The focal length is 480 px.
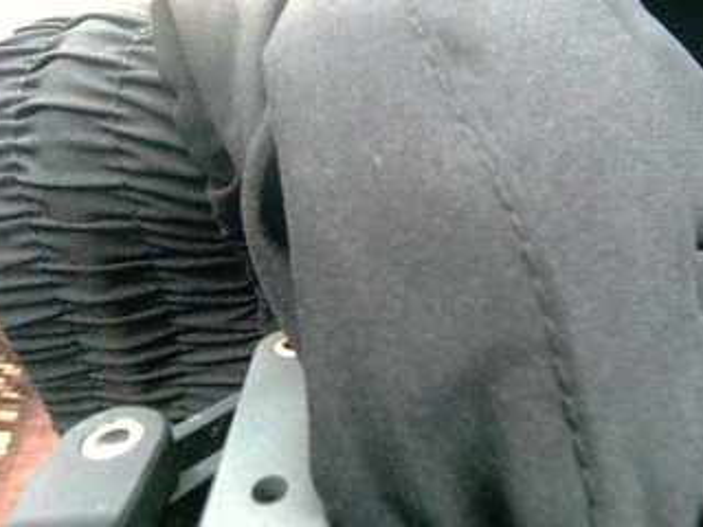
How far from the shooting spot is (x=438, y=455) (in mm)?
57

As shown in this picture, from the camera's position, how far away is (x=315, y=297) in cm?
6.1

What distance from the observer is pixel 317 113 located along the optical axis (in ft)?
0.20

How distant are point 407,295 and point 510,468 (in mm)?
23

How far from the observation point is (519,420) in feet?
0.17

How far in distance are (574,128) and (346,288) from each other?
0.111 ft

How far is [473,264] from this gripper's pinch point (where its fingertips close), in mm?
56

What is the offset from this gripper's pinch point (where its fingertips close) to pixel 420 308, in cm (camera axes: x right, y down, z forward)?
(-1.2, 0.3, -5.3)

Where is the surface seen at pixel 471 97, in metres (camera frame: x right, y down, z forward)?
(0.015, -0.020, 0.056)

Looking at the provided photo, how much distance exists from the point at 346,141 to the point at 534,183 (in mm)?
24

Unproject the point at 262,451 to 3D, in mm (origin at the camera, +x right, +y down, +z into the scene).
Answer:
(-12, 26, 67)

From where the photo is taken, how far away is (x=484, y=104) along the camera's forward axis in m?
0.06

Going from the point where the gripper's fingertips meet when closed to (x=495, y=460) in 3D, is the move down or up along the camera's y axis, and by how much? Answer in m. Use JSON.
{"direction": "down", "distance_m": 0.021}

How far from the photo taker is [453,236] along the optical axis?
0.06 metres

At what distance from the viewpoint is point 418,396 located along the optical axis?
0.06 meters

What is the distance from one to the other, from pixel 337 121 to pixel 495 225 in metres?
0.02

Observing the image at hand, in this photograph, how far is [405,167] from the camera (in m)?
0.06

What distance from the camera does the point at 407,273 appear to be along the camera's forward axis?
0.188 ft

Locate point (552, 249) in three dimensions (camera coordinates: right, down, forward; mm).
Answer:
(23, -2, 52)
